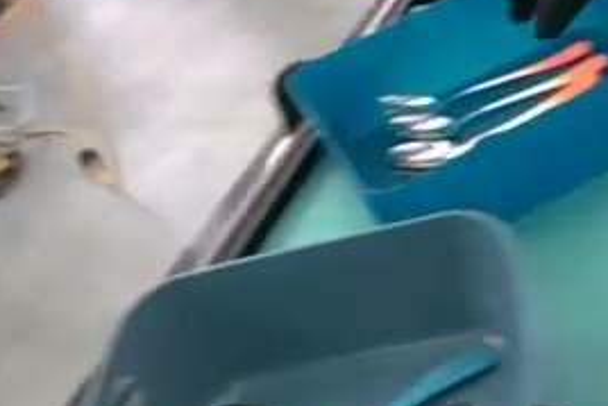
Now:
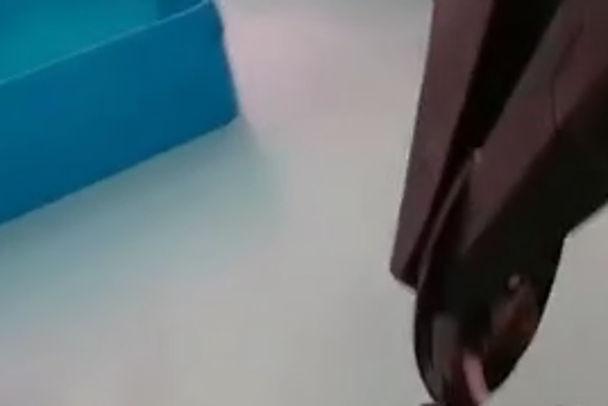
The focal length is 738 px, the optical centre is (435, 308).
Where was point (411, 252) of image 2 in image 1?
moved
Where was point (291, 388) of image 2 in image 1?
out of view
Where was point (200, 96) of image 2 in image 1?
out of view
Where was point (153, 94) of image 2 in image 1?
out of view
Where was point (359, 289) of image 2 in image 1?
out of view
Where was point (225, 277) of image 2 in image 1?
out of view
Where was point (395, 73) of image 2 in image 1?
out of view
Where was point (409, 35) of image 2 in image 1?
out of view
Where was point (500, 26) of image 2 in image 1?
out of view
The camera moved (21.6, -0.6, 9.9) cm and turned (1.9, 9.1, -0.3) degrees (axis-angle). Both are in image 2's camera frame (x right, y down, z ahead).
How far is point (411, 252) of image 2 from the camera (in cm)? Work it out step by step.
In image 1: it moved, so can't triangulate
Depth ≈ 12.3 cm
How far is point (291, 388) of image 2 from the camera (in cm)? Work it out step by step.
In image 1: out of view, so can't triangulate
Depth ≈ 27.3 cm
